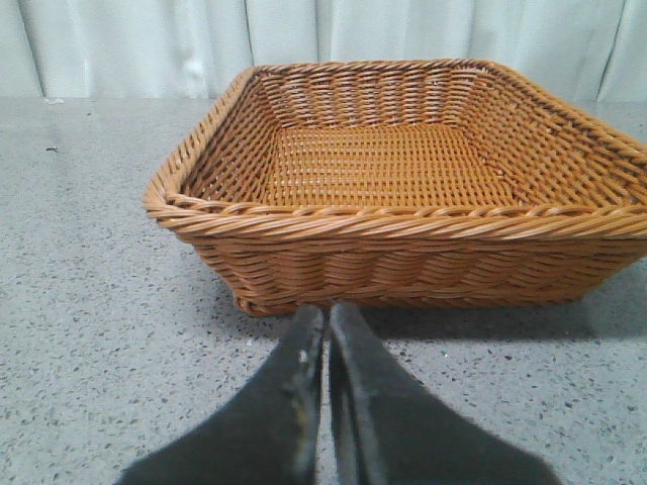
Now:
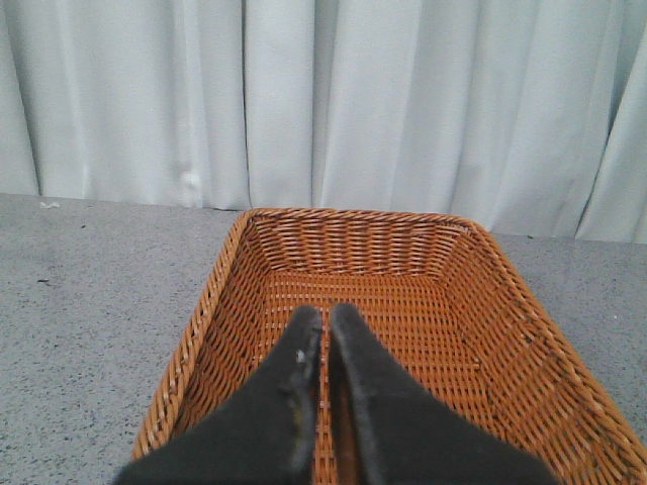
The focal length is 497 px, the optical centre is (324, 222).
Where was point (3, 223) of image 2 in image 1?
[9, 115]
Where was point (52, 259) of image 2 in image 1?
[59, 136]
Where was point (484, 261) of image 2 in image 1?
[505, 88]
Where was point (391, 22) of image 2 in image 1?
out of view
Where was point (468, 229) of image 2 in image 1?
[485, 68]
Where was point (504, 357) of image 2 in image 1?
[530, 156]
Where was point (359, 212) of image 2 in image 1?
[369, 62]
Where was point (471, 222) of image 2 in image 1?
[488, 61]
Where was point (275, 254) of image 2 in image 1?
[284, 111]
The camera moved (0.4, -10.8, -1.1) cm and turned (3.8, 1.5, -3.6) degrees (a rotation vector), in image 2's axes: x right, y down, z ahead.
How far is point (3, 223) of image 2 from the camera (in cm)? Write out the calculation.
In image 1: (9, 115)
Lens distortion: small
With the camera's turn undone = (9, 115) rotated by (-3.8, -1.5, 3.6) degrees = (1, 128)
Shift in y = 128 - 223 = -95 px
Pixels from centre = 128 - 222 = -94 px
Depth = (focal length · move down - pixels from centre · move ahead) / shift = (497 · (-10.8) - (-94) · (-1.1)) / (-95) = (-5367.6 - 103.4) / (-95) = -5471 / (-95) = 57.6 cm
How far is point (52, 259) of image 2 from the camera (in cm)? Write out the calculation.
In image 1: (59, 136)
Lens distortion: small
With the camera's turn undone = (59, 136) rotated by (-3.8, -1.5, 3.6) degrees = (50, 152)
Shift in y = 152 - 259 = -107 px
Pixels from centre = 152 - 222 = -70 px
Depth = (focal length · move down - pixels from centre · move ahead) / shift = (497 · (-10.8) - (-70) · (-1.1)) / (-107) = (-5367.6 - 77) / (-107) = -5444.6 / (-107) = 50.9 cm
